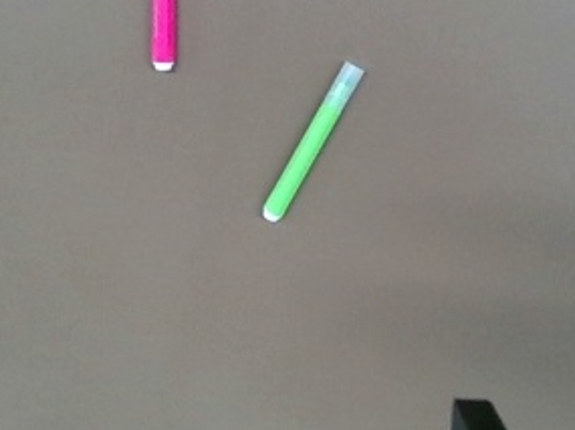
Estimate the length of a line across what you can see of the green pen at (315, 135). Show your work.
Physical size ≈ 13.2 cm
Edge pixels: (269, 218), (355, 66)
Size in pixels = √((355 - 269)² + (218 - 66)²) = 175 px
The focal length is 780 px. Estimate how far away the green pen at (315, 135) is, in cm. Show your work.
Distance from the camera = focal length · physical size / size in pixels = 780 · 13.2 / 175 = 58.8 cm
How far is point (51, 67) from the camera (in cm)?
58.2
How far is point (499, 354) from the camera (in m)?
0.619
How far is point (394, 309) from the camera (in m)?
0.613
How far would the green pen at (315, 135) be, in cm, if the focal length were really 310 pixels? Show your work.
Distance from the camera = focal length · physical size / size in pixels = 310 · 13.2 / 175 = 23.4 cm
